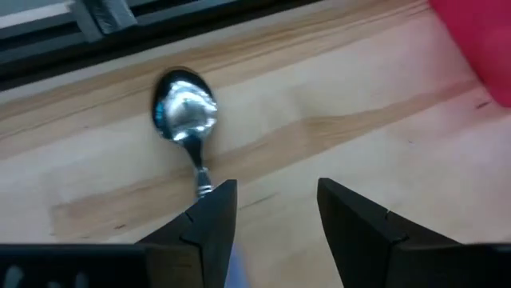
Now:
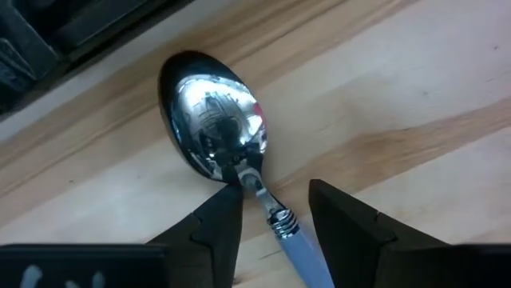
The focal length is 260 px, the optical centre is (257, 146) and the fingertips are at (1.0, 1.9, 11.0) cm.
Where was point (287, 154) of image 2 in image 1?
[244, 127]
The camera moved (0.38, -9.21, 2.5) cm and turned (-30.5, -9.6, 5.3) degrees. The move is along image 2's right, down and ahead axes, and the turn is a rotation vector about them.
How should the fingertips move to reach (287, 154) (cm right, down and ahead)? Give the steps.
Same point in image 1: (244, 127)
Lens distortion: small
Without the rotation = (244, 127) rotated by (30.5, 9.6, -5.3) degrees = (281, -35)
Shift in y = -35 - 154 = -189 px
Pixels from centre = -35 - 146 = -181 px
Depth = (focal length * move down - pixels from centre * move ahead) / shift = (260 * (-9.21) - (-181) * 2.5) / (-189) = (-2394.6 - (-452.5)) / (-189) = -1942.1 / (-189) = 10.3 cm
Right of the camera = (x - centre x) * depth / focal length = (287 - 257) * 10.3 / 260 = 1.2 cm
Down from the camera = (y - centre y) * depth / focal length = (154 - 146) * 10.3 / 260 = 0.3 cm
Offset = (right, down, depth) - fingertips = (1.2, 0.3, 10.3) - (1.0, 1.9, 11.0) = (0.2, -1.6, -0.7) cm
Between the fingers? maybe
